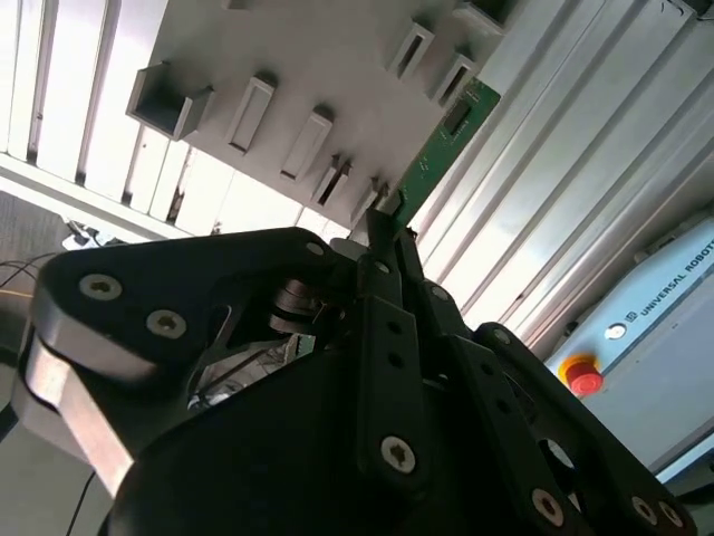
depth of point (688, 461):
48cm.
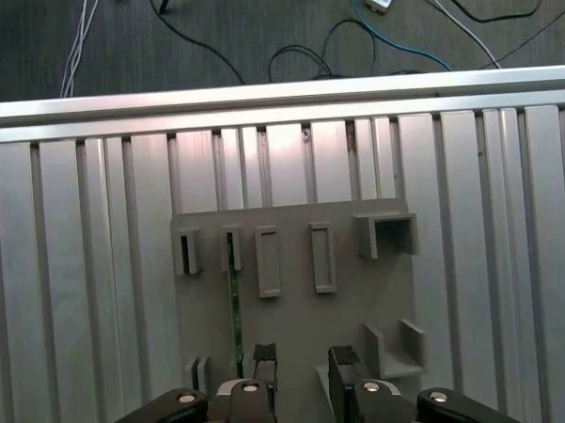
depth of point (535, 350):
34cm.
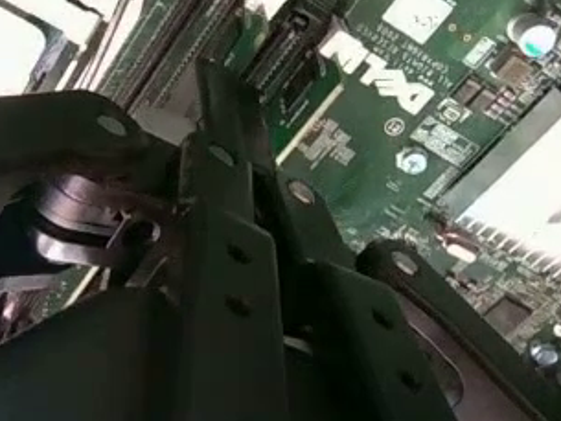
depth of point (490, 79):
19cm.
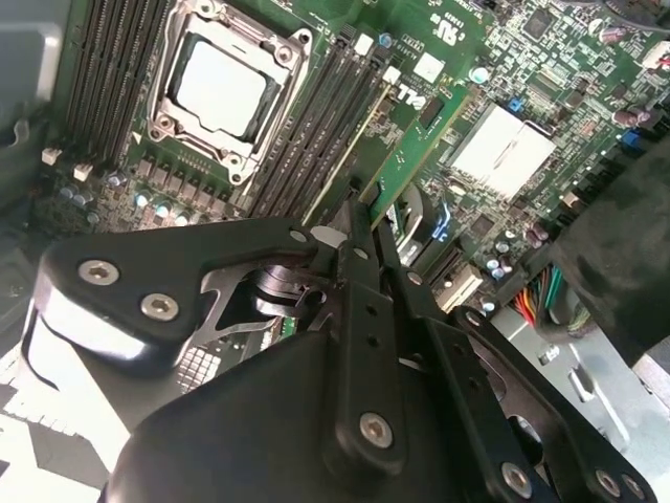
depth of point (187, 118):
25cm.
